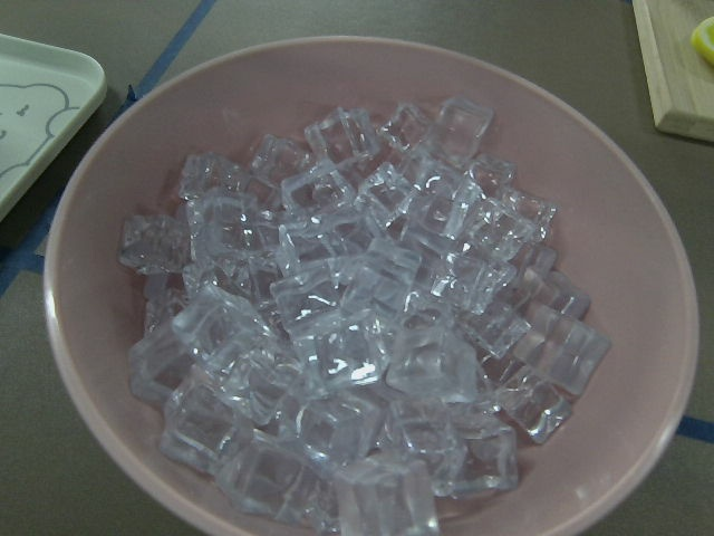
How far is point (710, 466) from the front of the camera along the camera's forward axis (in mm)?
231

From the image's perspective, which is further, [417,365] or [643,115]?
[643,115]

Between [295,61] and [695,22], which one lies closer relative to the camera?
[295,61]

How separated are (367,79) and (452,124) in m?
0.042

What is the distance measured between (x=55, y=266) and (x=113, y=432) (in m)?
0.058

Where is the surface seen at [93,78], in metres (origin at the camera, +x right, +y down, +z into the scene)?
(-0.166, -0.121, 0.325)

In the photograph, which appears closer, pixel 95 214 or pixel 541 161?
pixel 95 214

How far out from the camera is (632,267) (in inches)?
7.49

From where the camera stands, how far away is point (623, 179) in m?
0.194

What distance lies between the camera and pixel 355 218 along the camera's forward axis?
0.212m

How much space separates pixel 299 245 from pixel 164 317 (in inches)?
2.21

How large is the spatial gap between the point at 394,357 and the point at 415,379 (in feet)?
0.033

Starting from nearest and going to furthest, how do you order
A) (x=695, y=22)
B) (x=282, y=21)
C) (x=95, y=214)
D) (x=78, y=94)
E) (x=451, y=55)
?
(x=95, y=214)
(x=451, y=55)
(x=78, y=94)
(x=282, y=21)
(x=695, y=22)

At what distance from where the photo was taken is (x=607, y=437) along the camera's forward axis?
0.161 m

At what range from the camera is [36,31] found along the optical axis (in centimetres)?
35.8

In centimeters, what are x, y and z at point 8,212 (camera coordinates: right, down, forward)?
(-18.3, -3.1, 27.2)

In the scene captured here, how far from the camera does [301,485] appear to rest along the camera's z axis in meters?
0.160

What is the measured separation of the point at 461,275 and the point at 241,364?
91 millimetres

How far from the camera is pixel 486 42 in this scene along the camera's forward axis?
40.1 centimetres

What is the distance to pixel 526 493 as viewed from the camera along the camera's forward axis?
16.5cm

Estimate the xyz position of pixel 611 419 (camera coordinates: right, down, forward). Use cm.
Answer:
(8.2, 4.8, 16.7)

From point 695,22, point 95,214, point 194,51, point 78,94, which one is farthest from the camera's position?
point 695,22

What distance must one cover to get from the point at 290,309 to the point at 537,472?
0.329 ft
